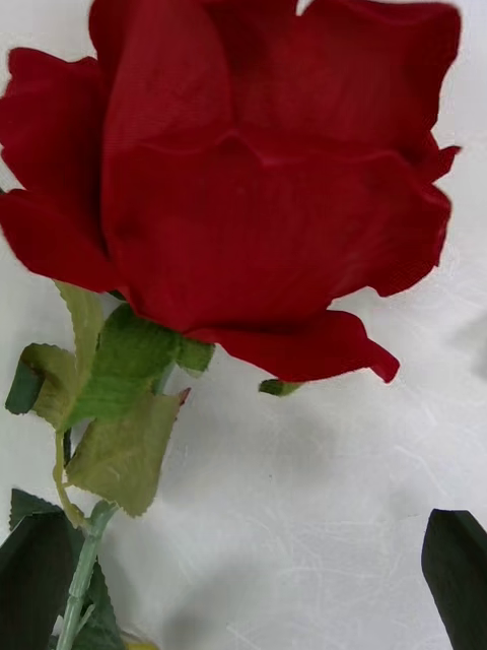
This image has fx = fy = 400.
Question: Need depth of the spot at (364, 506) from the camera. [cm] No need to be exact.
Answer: 14

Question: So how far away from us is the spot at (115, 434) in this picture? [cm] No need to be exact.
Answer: 10

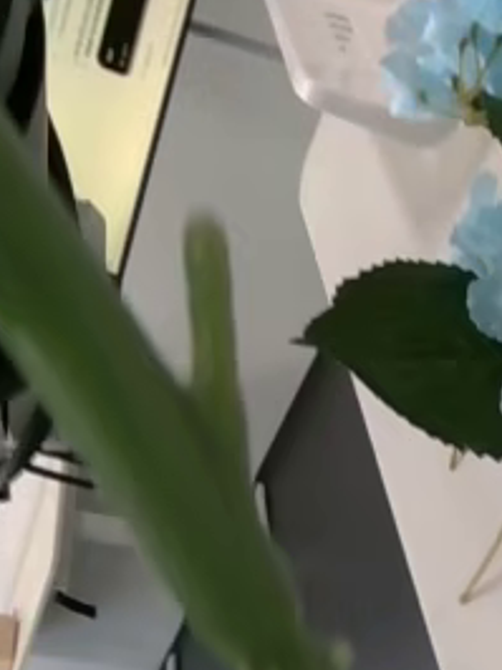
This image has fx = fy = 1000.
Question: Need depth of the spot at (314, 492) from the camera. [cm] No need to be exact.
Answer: 298

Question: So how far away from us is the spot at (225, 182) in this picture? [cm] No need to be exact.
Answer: 260

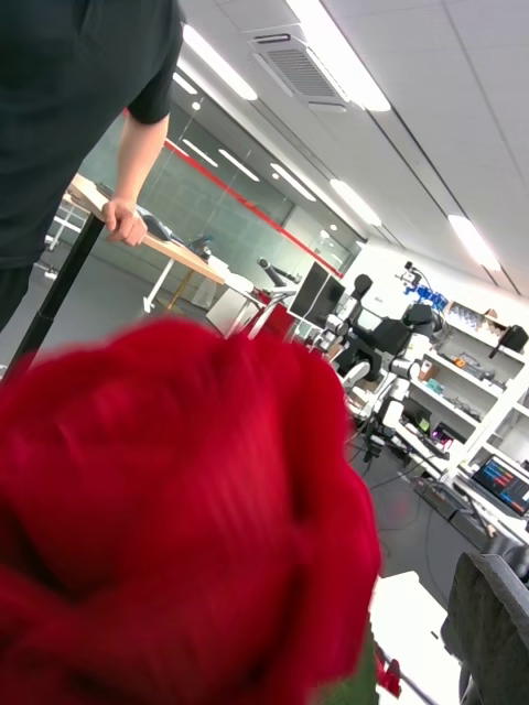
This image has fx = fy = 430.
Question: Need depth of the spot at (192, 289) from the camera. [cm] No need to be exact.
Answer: 677

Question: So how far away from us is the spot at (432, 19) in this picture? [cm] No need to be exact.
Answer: 254

